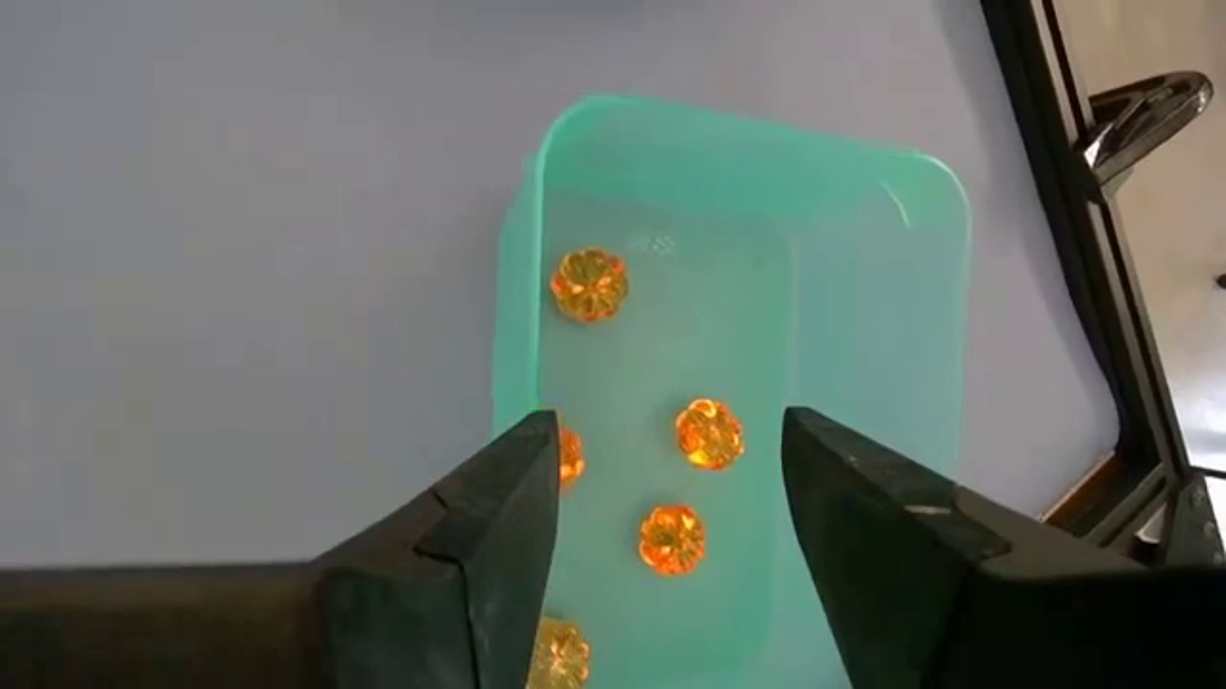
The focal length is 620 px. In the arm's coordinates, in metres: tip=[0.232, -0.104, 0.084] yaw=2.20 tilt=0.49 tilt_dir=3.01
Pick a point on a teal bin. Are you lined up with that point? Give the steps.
Teal bin: at (786, 230)
Spot straight below the gripper: (546, 400)
Offset right in the image ≈ 0.087 m
Offset up in the image ≈ 0.058 m
Image right, in the arm's axes = (cos(yaw), sin(yaw)) = (cos(2.20), sin(2.20)) = (-0.589, 0.808)
Image up, in the arm's axes = (-sin(yaw), cos(yaw)) = (-0.808, -0.589)
Move = offset right × image right + offset up × image up = 0.087 × (-0.589, 0.808) + 0.058 × (-0.808, -0.589) = (-0.098, 0.036) m
Goal = tip + move = (0.232, -0.104) + (-0.098, 0.036) = (0.134, -0.068) m
Length of the move = √((-0.098)² + 0.036²) = 0.104 m
Lined up (within 0.02 m)? 0.104 ≥ 0.02, so no
